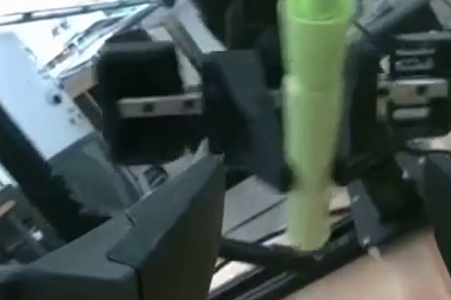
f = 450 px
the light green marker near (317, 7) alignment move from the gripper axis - Left by 0.001 m; up by 0.035 m.
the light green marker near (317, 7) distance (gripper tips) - 0.043 m.
